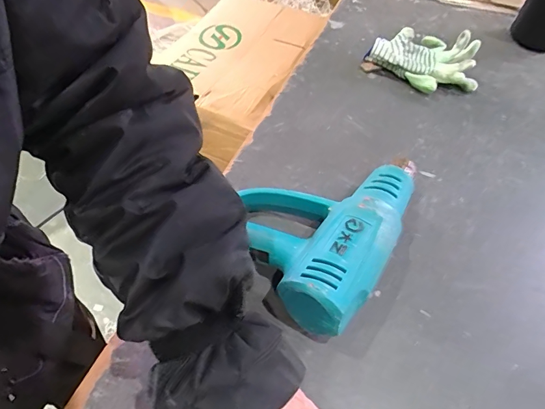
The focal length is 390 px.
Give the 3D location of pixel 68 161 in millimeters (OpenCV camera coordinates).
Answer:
(-135, -28, 256)

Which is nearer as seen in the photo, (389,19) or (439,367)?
(439,367)

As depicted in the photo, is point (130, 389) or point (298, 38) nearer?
point (130, 389)

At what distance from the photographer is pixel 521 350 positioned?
1.384ft

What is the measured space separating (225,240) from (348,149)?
36.7cm

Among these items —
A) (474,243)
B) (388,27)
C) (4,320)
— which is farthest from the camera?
(388,27)

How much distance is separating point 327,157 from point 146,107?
0.350 m

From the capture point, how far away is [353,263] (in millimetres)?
374

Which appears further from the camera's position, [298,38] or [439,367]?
[298,38]

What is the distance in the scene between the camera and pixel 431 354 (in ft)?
1.343

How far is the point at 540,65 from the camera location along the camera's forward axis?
82.1cm

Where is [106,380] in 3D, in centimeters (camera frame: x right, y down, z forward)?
(-15.5, 16.4, 36.0)

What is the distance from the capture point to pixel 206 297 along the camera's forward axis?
0.246 metres

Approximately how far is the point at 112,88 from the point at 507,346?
1.482 feet

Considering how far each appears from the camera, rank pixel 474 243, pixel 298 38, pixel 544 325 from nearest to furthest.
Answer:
pixel 544 325, pixel 474 243, pixel 298 38

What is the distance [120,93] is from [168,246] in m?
0.102

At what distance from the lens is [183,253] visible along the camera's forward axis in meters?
0.254

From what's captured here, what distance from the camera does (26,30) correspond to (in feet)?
0.624

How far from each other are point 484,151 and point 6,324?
0.664 meters

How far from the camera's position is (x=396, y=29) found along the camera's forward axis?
789 mm

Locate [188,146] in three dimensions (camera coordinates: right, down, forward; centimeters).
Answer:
(-6.2, -4.2, 28.7)

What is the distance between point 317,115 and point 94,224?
1.472ft

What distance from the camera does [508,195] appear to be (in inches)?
22.35
